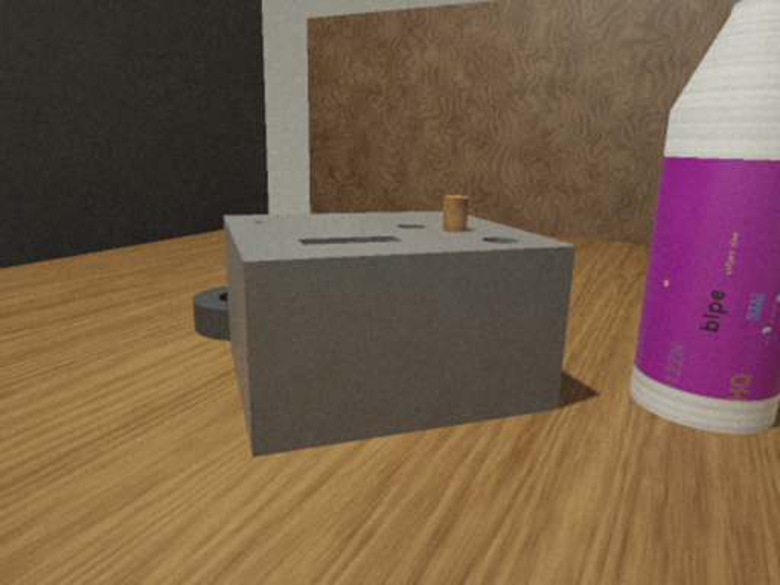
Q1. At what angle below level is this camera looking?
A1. About 15°

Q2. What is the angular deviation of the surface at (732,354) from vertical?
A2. About 0°

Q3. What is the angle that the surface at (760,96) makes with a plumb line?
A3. About 25°

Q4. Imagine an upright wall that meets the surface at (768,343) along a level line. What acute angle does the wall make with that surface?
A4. About 0°

